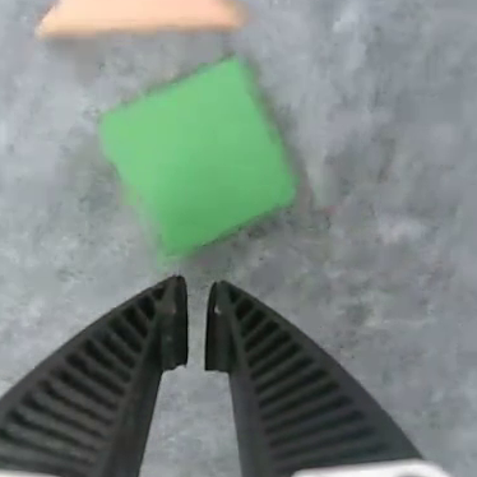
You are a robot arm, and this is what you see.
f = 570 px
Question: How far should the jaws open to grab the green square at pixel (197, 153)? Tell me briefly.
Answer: The width of the green square at pixel (197, 153) is 0.036 m.

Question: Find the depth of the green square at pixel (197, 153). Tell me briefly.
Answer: The estimated depth of the green square at pixel (197, 153) from the camera is 0.130 m.

